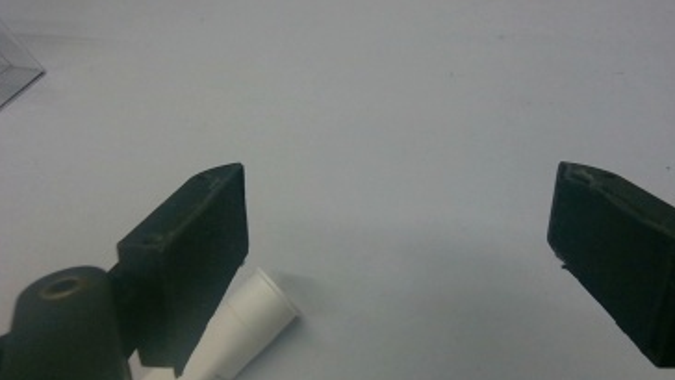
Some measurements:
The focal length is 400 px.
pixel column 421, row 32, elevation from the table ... 0.00 m
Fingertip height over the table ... 0.08 m
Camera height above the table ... 0.17 m
